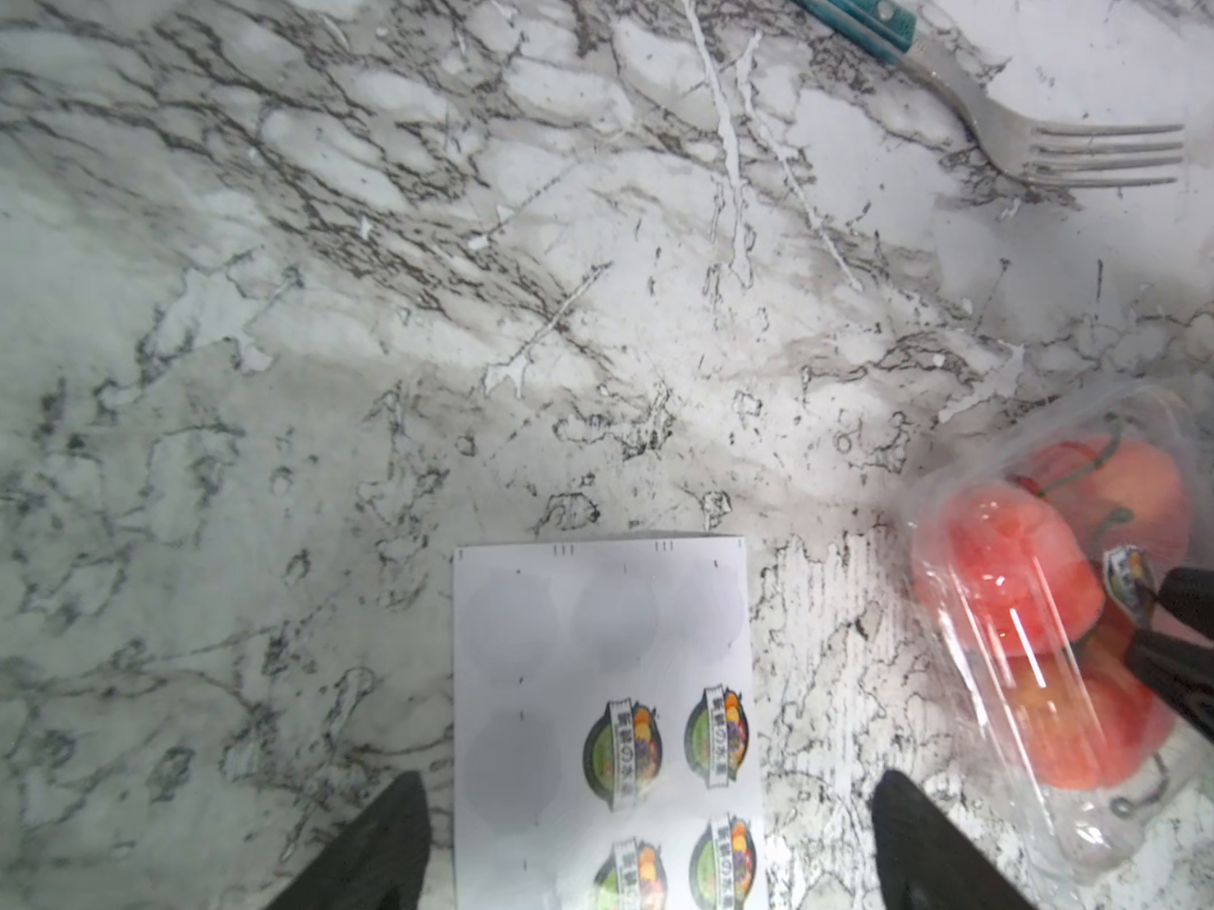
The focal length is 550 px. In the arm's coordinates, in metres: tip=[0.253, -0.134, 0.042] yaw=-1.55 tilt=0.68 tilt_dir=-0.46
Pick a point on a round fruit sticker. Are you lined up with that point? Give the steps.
Round fruit sticker: pixel (624, 750)
Spot straight below the gripper: (589, 740)
Gap right in the image ~ 0.008 m
Gap up in the image ~ -0.003 m
Image right, in the arm's axes = (cos(yaw), sin(yaw)) = (cos(-1.55), sin(-1.55)) = (0.021, -1.000)
Image up, in the arm's axes = (-sin(yaw), cos(yaw)) = (1.000, 0.021)
Move = gap right * image right + gap up * image up = 0.008 * (0.021, -1.000) + (-0.003) * (1.000, 0.021) = (-0.003, -0.008) m
Target = tip + move = (0.253, -0.134) + (-0.003, -0.008) = (0.250, -0.142) m
Length of the move = sqrt((-0.003)**2 + (-0.008)**2) = 0.009 m
Lined up (within 0.02 m)? 0.009 < 0.02, so yes
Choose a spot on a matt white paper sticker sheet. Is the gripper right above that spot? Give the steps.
Matt white paper sticker sheet: pixel (607, 839)
Spot straight below the gripper: (589, 740)
Gap right in the image ~ 0.005 m
Gap up in the image ~ -0.021 m
Image right, in the arm's axes = (cos(yaw), sin(yaw)) = (cos(-1.55), sin(-1.55)) = (0.021, -1.000)
Image up, in the arm's axes = (-sin(yaw), cos(yaw)) = (1.000, 0.021)
Move = gap right * image right + gap up * image up = 0.005 * (0.021, -1.000) + (-0.021) * (1.000, 0.021) = (-0.021, -0.005) m
Target = tip + move = (0.253, -0.134) + (-0.021, -0.005) = (0.232, -0.139) m
Length of the move = sqrt((-0.021)**2 + (-0.005)**2) = 0.022 m
Lined up (within 0.02 m)? 0.022 >= 0.02, so no
